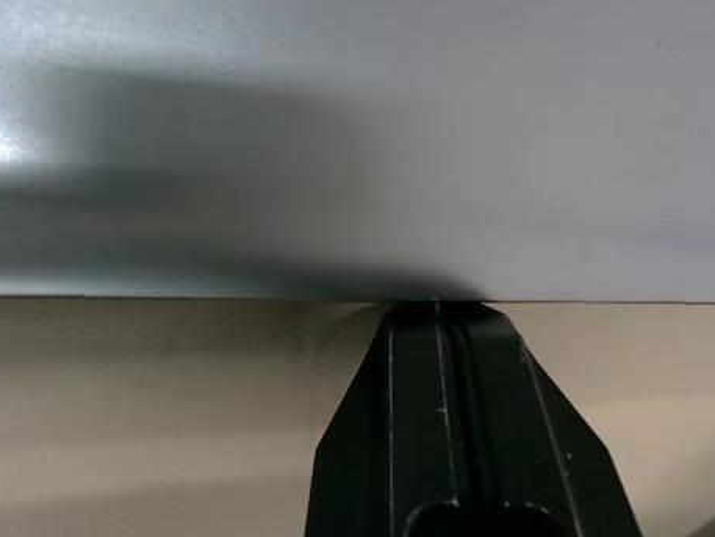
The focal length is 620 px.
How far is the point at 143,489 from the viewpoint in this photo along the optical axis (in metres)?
0.097

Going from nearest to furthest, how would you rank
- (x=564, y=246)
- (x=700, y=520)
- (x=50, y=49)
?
(x=50, y=49) < (x=564, y=246) < (x=700, y=520)

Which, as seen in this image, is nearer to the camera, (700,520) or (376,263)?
(376,263)

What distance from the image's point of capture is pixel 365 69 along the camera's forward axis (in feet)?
0.239

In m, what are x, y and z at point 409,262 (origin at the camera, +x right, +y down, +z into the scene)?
(0.007, -0.001, 0.084)

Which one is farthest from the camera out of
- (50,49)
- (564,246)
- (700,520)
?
(700,520)

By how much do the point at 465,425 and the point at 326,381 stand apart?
0.034 m

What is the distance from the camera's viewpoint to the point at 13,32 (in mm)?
62

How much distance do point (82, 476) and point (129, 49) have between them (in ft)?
0.205

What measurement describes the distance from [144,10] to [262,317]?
1.66 inches

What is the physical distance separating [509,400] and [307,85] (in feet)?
0.139

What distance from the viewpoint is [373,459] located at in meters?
0.063

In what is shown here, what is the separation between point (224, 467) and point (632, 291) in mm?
71

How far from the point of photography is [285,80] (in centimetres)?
7.1

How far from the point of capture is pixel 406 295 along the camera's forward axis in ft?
0.283

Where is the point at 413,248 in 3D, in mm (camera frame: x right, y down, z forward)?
(8, -3, 83)

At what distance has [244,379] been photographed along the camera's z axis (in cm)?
9.3

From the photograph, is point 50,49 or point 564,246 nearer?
point 50,49

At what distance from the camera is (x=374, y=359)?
74 mm

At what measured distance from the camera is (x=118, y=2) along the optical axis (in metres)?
0.064

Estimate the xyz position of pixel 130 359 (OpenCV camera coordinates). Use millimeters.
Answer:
(-31, 13, 87)

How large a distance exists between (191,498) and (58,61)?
69 mm
